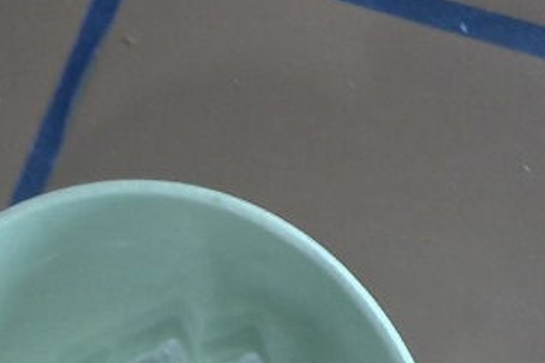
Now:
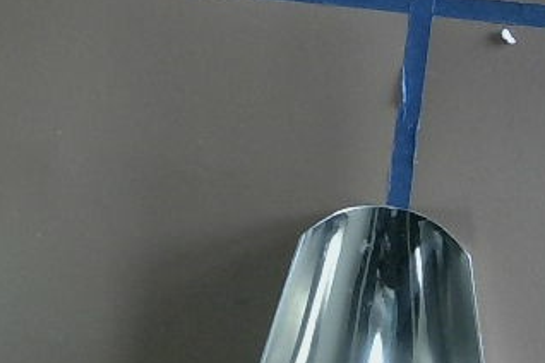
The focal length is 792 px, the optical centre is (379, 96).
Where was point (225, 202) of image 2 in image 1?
out of view
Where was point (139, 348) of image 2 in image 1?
out of view
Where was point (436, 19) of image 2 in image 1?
out of view
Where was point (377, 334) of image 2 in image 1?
out of view
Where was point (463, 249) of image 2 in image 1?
out of view
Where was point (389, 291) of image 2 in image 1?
out of view
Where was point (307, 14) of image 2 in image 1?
out of view
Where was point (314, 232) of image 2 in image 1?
out of view
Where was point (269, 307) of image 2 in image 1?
out of view
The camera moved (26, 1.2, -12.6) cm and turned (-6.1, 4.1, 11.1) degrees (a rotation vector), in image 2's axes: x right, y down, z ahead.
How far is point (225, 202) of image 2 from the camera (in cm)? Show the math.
Same point in image 1: out of view, so can't triangulate
Depth by eye ≈ 34.8 cm
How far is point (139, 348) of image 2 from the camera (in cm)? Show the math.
Same point in image 1: out of view, so can't triangulate
Depth by eye ≈ 34.7 cm
